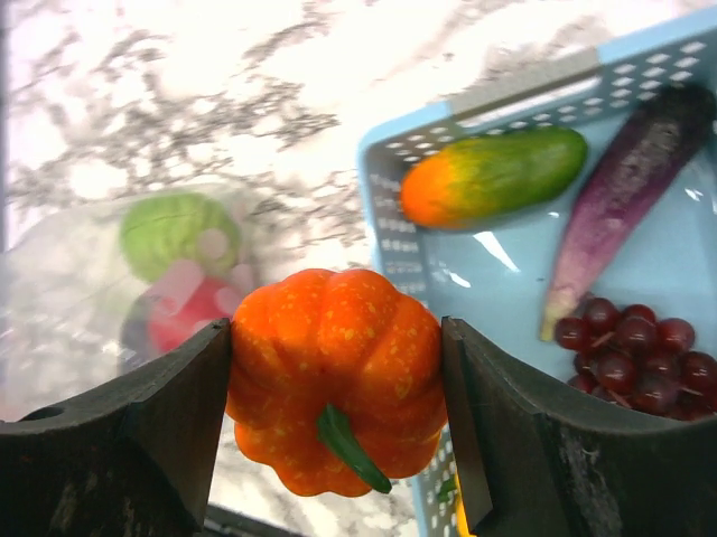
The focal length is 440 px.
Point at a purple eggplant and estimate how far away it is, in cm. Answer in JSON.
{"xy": [668, 128], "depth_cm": 24.1}
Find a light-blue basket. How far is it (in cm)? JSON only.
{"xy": [586, 92], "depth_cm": 24.8}
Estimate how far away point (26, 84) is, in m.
0.601
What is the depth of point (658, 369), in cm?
23.5
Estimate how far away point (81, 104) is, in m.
0.547
